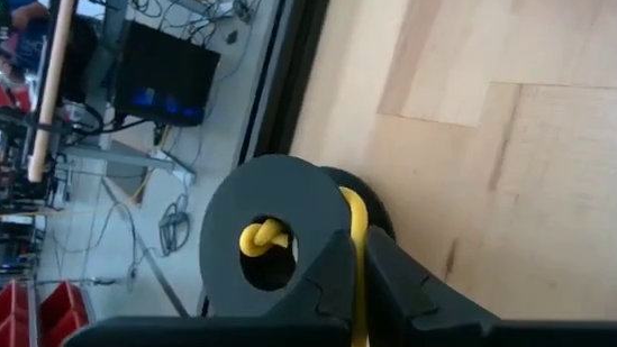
[request] Is the spot at (x=106, y=258) farther from the camera than the black round disc seen at (x=265, y=239), or is it the other way around?
[reply] The spot at (x=106, y=258)
[request] Could you estimate how far the spot at (x=382, y=253) is from the camera?
[reply] 8 centimeters
[request] What's the straight distance from the spot at (x=111, y=292) over to the black round disc seen at (x=265, y=239)?
[reply] 332 centimeters
[request] How far does the spot at (x=151, y=37) sit from the spot at (x=7, y=335)?
[reply] 204 centimeters
[request] From the camera, how far is the spot at (x=46, y=340)?
[reply] 239 centimeters
[request] Could you work out the distance between the spot at (x=382, y=253) and the spot at (x=119, y=281)?
[reply] 315 centimeters
[request] Give the 3D distance separating the spot at (x=106, y=258) and the spot at (x=46, y=340).
[reply] 79 centimeters
[request] depth from camera for the spot at (x=7, y=335)
[reply] 229 centimeters
